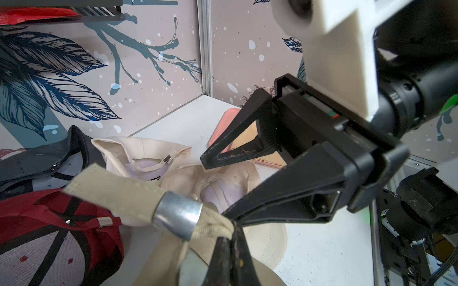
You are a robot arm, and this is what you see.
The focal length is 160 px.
Operator: To place a cup beside the silver buckle on the side away from the red cap at pixel (x=56, y=242), should it go right or left of the silver buckle in the image?
Robot: right
Operator: To wedge a folded napkin into the gap between the red cap at pixel (x=56, y=242) and the silver buckle, which side of the silver buckle should it go against, from the camera's view: right or left?
Robot: left
Operator: To focus on the red cap at pixel (x=56, y=242) instead of the silver buckle, should a photographer set the lens farther or nearer?
Robot: farther
